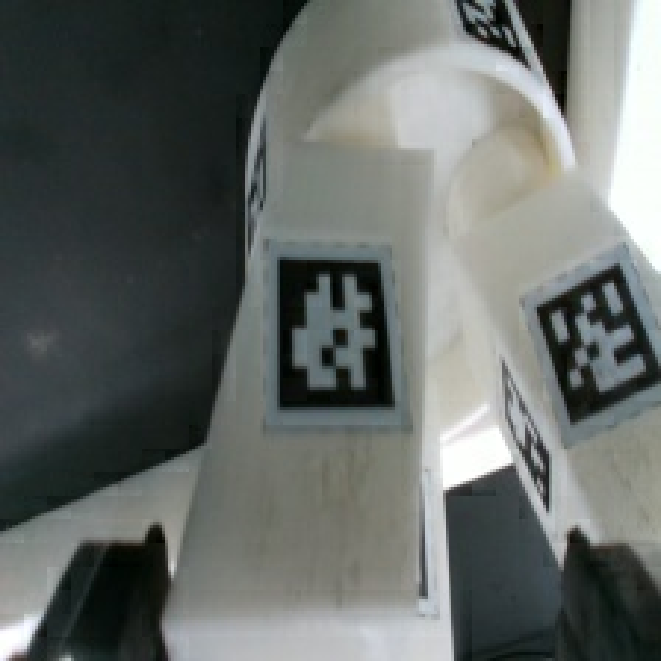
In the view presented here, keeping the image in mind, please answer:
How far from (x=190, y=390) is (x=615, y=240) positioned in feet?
0.534

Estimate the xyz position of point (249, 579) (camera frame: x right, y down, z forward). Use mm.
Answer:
(-13, 21, 69)

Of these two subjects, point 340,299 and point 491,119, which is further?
point 491,119

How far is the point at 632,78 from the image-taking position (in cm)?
11.6

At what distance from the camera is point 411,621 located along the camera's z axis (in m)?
0.071

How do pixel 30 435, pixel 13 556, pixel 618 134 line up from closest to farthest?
pixel 618 134 < pixel 30 435 < pixel 13 556

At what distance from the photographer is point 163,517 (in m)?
0.214

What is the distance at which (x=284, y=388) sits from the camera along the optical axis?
8.2 cm

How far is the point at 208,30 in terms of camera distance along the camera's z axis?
0.134 m

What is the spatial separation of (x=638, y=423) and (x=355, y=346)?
66 mm

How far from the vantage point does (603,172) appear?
130mm

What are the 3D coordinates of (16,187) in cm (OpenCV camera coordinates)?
(-10.2, -2.5, 15.0)

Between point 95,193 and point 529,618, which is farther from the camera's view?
point 529,618

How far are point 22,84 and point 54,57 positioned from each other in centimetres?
1.2

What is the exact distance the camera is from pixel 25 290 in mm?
170

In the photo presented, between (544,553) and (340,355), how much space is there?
0.949 feet

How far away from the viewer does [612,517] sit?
0.323 feet

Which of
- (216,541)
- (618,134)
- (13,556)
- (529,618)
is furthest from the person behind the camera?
(529,618)

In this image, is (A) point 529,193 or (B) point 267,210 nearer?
(B) point 267,210

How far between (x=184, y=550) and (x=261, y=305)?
29 millimetres

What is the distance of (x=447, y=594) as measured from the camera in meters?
0.148

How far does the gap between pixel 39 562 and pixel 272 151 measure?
181mm

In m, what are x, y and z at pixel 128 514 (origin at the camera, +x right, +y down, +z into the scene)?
(-0.097, 0.050, 0.219)
